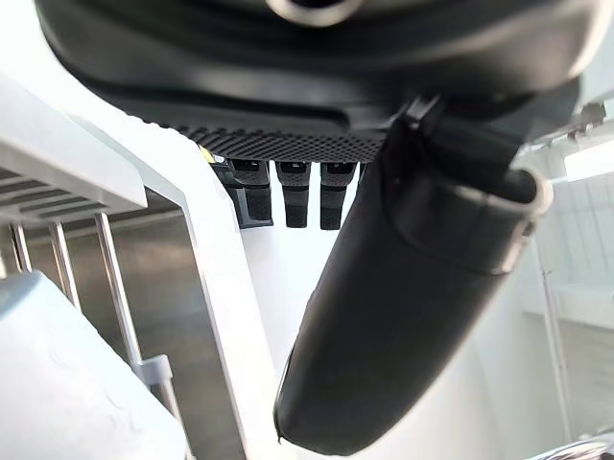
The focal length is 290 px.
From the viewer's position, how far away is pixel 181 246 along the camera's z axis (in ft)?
1.108

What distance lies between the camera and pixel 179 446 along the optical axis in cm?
16.0

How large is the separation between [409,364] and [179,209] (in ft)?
1.089

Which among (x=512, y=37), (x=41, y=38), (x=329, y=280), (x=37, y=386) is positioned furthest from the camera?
(x=41, y=38)

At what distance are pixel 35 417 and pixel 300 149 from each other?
0.417 feet

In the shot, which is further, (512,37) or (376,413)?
(376,413)

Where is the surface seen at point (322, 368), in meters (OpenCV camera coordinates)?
(0.000, 0.030, 0.070)

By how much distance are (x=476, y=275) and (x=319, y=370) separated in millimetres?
42

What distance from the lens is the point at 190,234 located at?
0.346 m

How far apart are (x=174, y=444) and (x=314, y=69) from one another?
0.193 meters

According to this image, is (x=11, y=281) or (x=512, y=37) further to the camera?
(x=11, y=281)

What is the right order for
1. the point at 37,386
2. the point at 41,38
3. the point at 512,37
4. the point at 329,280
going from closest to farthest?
the point at 512,37 → the point at 329,280 → the point at 37,386 → the point at 41,38

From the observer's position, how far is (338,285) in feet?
0.207

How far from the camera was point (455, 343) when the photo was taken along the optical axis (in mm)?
61

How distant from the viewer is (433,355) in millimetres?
62

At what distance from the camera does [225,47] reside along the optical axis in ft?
0.133

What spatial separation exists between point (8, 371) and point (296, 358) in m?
0.098

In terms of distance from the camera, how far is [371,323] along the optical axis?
61 mm

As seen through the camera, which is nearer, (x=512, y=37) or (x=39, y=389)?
(x=512, y=37)

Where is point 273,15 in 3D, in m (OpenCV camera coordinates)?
(-0.006, -0.030, 0.038)

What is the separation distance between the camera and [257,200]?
0.498ft

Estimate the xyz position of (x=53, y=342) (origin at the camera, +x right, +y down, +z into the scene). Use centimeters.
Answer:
(-10.3, 3.8, 10.9)

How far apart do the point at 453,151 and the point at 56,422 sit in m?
0.153
